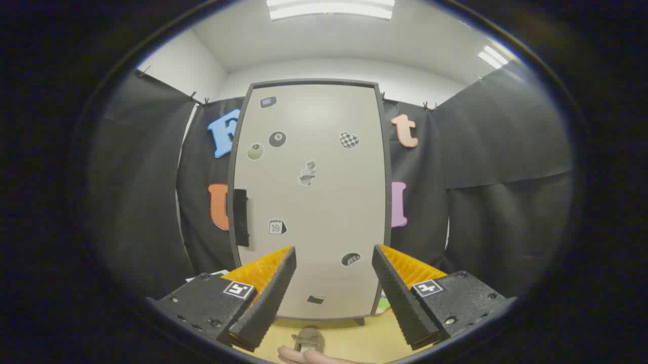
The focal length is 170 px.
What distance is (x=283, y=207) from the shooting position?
1.114 ft

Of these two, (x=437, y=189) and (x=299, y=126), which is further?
(x=437, y=189)

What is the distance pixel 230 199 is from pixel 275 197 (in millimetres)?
111

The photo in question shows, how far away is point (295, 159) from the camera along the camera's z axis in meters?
0.350

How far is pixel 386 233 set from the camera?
34.2 centimetres

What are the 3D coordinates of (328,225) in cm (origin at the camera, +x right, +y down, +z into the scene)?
(-0.1, 8.8, 33.9)

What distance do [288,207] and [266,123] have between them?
9.41 inches

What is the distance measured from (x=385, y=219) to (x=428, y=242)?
0.806 m

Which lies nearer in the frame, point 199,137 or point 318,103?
point 318,103

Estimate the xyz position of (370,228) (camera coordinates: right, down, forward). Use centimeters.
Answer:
(8.9, 9.8, 34.2)

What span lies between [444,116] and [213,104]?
66.30 inches

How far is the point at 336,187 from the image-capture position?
34.8 centimetres

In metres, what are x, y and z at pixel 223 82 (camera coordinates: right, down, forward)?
(-1.198, -1.380, 1.194)

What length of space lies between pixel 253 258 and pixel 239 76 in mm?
2007

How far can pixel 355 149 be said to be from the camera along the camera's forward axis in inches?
14.10

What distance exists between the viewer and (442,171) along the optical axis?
84.8 cm

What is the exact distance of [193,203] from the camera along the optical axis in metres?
0.855

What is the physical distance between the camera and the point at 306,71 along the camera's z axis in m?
1.181

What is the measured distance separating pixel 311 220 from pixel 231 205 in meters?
0.189

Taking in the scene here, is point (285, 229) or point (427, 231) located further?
point (427, 231)

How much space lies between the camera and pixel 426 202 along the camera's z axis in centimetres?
90.9
